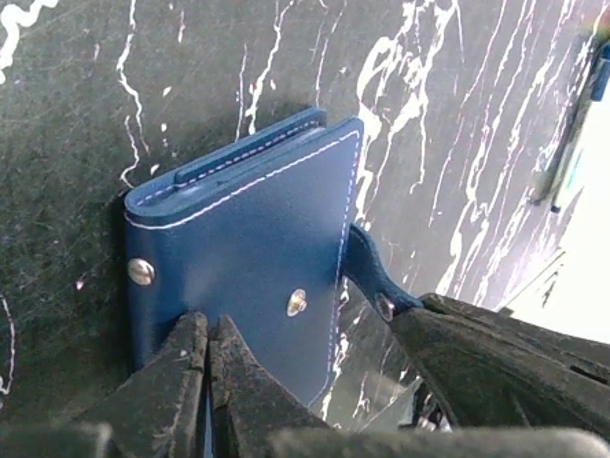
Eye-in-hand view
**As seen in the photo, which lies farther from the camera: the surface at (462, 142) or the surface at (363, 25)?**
the surface at (462, 142)

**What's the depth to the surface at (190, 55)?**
123 mm

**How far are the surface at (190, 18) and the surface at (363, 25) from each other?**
71 mm

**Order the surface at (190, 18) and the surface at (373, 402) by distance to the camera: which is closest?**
the surface at (190, 18)

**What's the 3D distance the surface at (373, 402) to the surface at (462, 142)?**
151 mm

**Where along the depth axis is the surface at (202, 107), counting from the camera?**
132 mm

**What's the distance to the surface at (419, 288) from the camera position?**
328 mm

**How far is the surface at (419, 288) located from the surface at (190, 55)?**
231 mm

